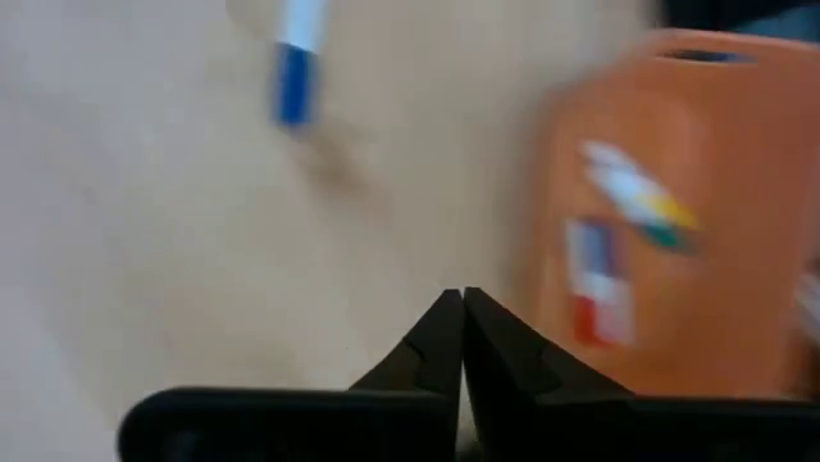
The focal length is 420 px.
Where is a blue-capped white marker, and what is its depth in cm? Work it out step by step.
Location: (303, 27)
Edge pixels: (278, 60), (317, 65)
Size in pixels = sqrt((317 - 278)^2 + (65 - 60)^2) = 39 px
Physical size: about 1.9 cm
Distance = focal length * physical size / size in pixels = 420 * 1.9 / 39 = 20.5 cm
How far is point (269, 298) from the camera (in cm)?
22.2
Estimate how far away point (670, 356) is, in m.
0.28
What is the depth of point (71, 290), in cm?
19.7
